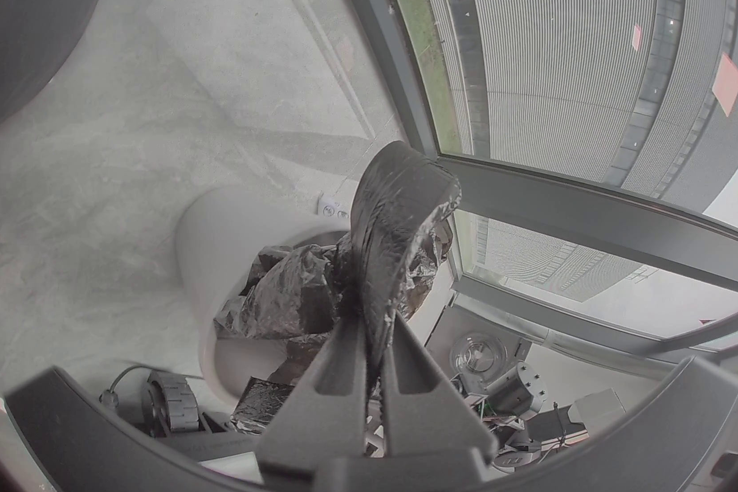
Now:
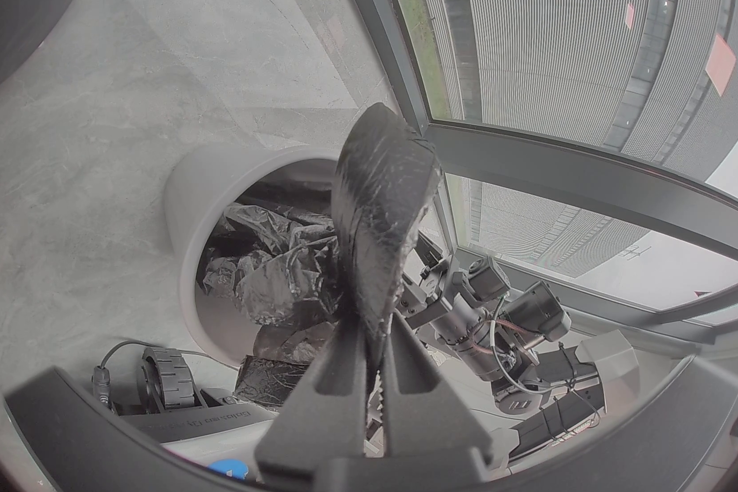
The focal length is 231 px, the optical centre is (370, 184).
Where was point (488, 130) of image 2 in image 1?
[495, 166]
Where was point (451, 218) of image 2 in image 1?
[456, 244]
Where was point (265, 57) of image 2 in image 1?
[278, 99]
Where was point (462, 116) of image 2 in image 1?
[471, 149]
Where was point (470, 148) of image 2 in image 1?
[477, 183]
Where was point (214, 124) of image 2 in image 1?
[227, 166]
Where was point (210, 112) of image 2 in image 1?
[223, 155]
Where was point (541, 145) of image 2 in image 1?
[548, 181]
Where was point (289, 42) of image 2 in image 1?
[302, 83]
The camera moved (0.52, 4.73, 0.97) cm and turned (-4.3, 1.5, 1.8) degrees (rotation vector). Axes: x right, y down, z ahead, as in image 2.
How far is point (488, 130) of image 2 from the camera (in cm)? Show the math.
Match in image 1: (495, 166)
Lens distortion: too large to triangulate
Estimated depth ≈ 67.9 cm
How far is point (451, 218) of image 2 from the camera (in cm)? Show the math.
Match in image 1: (456, 244)
Lens distortion: small
Without the rotation = (456, 244) rotated by (4.3, -1.5, -1.8) degrees = (449, 223)
Disparity in y = 223 - 218 = 5 px, too small to triangulate
Estimated depth ≈ 141.4 cm
